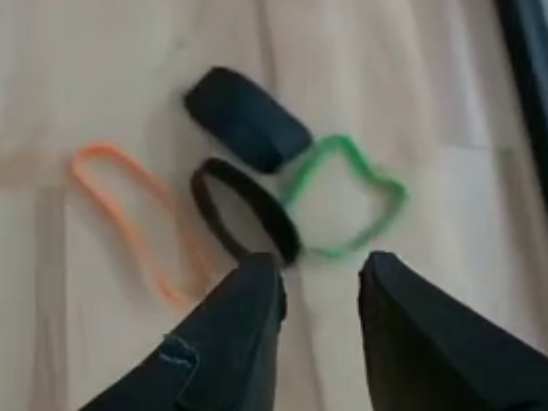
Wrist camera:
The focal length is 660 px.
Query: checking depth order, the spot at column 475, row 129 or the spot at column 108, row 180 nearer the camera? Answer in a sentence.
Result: In the depth comparison of the spot at column 475, row 129 and the spot at column 108, row 180, the closer one is the spot at column 108, row 180.
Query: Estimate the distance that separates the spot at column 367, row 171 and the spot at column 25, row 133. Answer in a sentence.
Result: Measured in 3D, the distance from the spot at column 367, row 171 to the spot at column 25, row 133 is 5.8 inches.
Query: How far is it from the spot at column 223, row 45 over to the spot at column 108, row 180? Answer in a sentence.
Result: The distance separating the spot at column 223, row 45 and the spot at column 108, row 180 is roughly 3.3 inches.
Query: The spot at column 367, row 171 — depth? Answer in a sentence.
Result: The estimated depth of the spot at column 367, row 171 from the camera is 11.8 inches.
